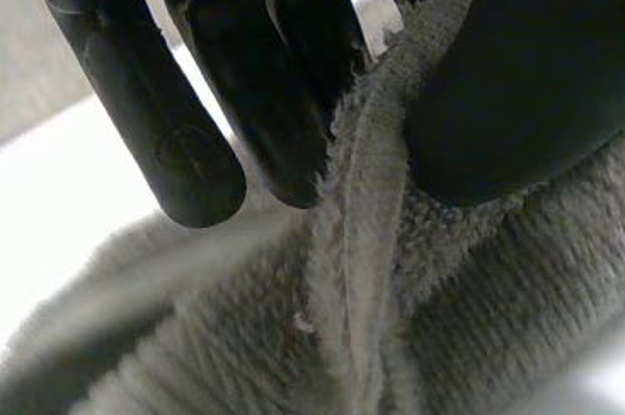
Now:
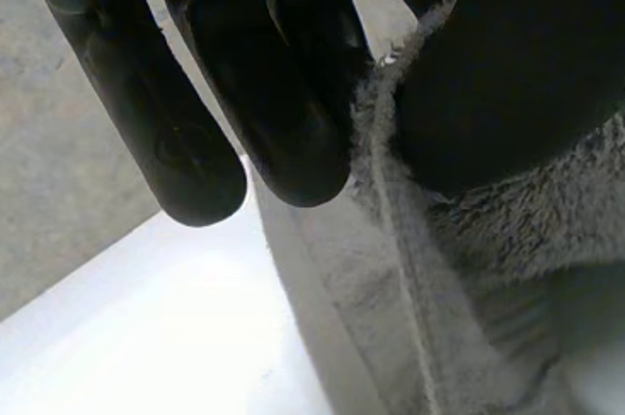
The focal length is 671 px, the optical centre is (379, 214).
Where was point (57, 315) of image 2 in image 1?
out of view
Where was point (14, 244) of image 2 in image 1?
out of view
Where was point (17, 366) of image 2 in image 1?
out of view
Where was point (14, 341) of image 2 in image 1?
out of view
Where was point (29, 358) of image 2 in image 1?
out of view
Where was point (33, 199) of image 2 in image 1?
out of view
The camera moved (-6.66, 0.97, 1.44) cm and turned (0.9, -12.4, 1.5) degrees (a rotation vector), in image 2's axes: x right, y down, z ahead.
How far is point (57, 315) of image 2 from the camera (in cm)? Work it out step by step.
In image 1: out of view, so can't triangulate
Estimated depth: about 51.6 cm
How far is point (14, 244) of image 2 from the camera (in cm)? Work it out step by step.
In image 1: out of view, so can't triangulate
Estimated depth: about 58.1 cm
